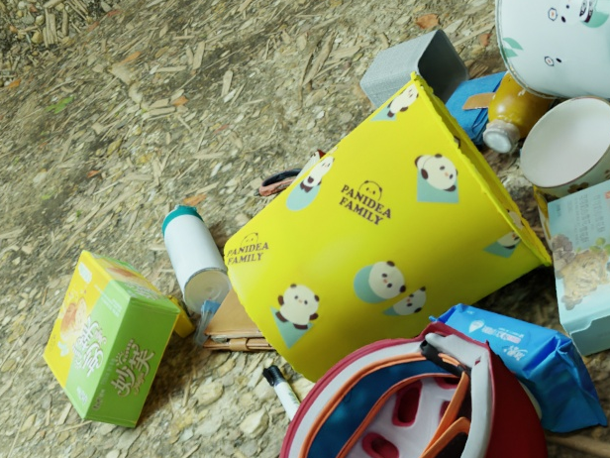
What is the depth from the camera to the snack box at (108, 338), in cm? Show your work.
Opposite edges: (145, 277), (72, 405)
Physical size across the view: about 18.5 cm
Apparent size = sqrt((145 - 72)^2 + (405 - 277)^2) = 147 px
Focal length: about 910 px
Depth = focal length * physical size / apparent size = 910 * 18.5 / 147 = 114.5 cm
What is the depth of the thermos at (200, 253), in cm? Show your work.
Opposite edges: (179, 205), (209, 301)
Physical size across the view: about 13.7 cm
Apparent size = sqrt((209 - 179)^2 + (301 - 205)^2) = 101 px
Depth = focal length * physical size / apparent size = 910 * 13.7 / 101 = 123.4 cm
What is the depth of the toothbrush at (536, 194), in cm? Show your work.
Opposite edges: (520, 148), (551, 238)
Physical size across the view: about 10.3 cm
Apparent size = sqrt((551 - 520)^2 + (238 - 148)^2) = 95 px
Depth = focal length * physical size / apparent size = 910 * 10.3 / 95 = 98.7 cm
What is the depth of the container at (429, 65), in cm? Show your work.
Opposite edges: (364, 93), (460, 57)
Physical size across the view: about 14.1 cm
Apparent size = sqrt((460 - 364)^2 + (93 - 57)^2) = 103 px
Depth = focal length * physical size / apparent size = 910 * 14.1 / 103 = 124.6 cm
